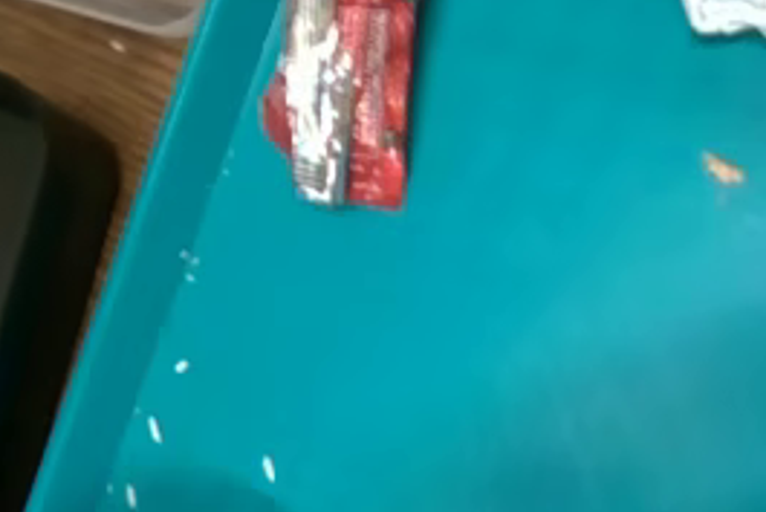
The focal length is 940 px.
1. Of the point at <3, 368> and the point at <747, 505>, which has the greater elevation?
point at <3, 368>
